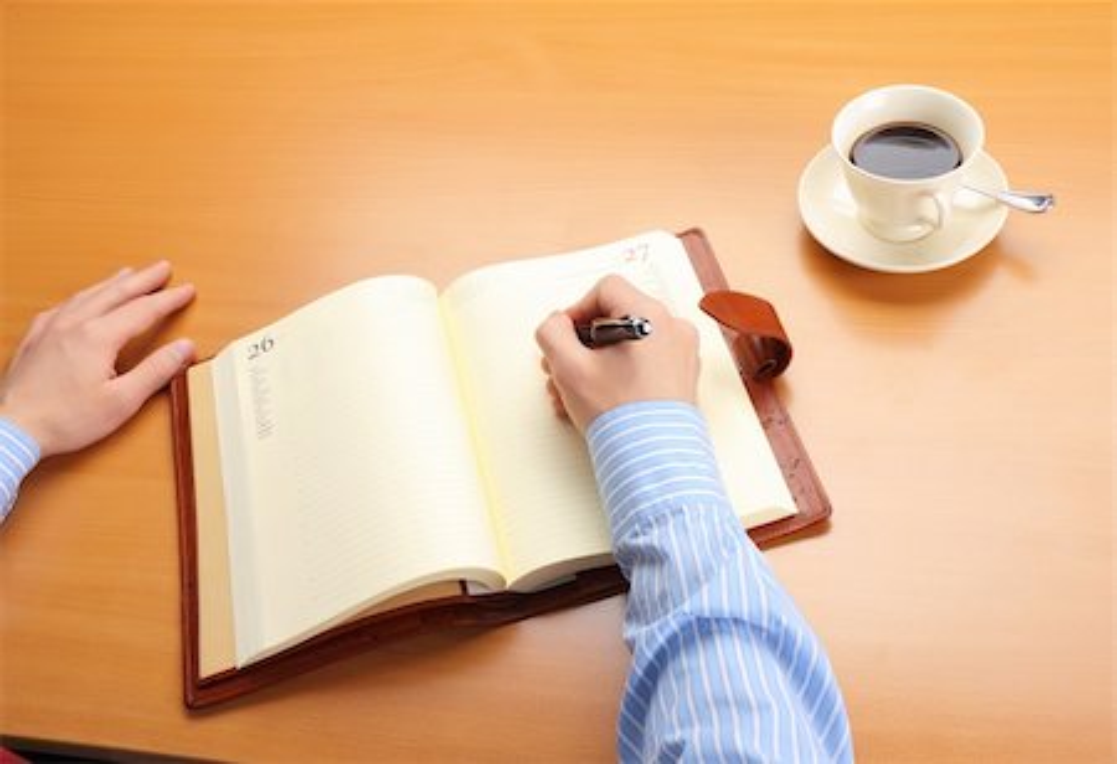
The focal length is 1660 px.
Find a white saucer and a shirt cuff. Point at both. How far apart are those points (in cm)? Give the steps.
White saucer: pixel (889, 254), depth ≈ 108.2 cm
Shirt cuff: pixel (651, 462), depth ≈ 94.8 cm
Gap across the image ≈ 20.8 cm
Depth gap = 108.2 - 94.8 = 13.4 cm
Straight-line distance = √(gap across the image² + depth gap²) = √(20.8² + 13.4²) = 24.7 cm
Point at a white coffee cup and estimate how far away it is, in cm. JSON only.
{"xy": [894, 192], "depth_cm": 103.8}
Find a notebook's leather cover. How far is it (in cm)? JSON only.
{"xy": [500, 601], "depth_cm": 96.9}
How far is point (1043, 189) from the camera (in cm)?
109.4
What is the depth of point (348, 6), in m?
1.300
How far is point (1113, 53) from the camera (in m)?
1.162
